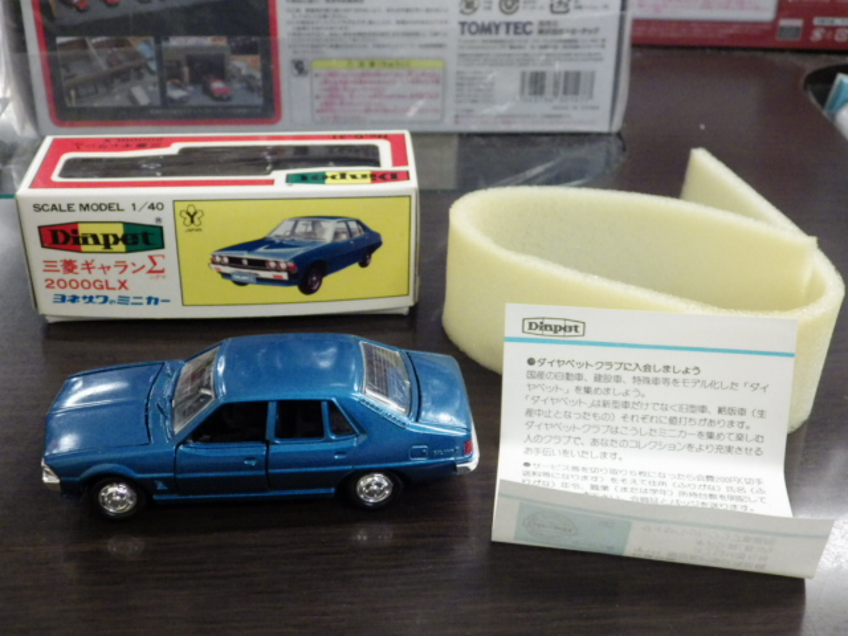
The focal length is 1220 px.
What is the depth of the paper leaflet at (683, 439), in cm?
30.4
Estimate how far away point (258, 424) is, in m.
0.30
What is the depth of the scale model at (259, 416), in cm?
31.5
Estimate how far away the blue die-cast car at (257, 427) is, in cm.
31.5
